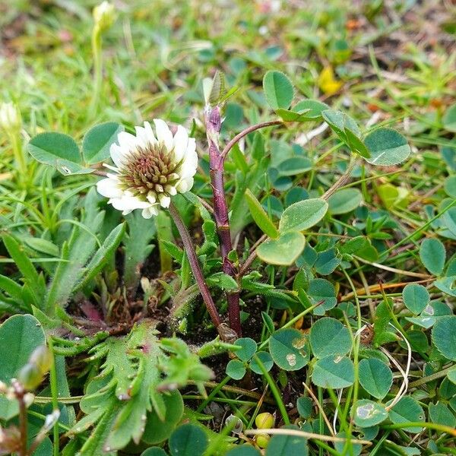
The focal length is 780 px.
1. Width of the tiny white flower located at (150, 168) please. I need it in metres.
Approx. 0.018 m
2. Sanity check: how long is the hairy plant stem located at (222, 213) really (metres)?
Approx. 0.039 m
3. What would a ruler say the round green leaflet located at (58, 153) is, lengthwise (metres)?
Approx. 0.013 m
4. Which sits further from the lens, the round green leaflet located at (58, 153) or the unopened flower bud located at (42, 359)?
The round green leaflet
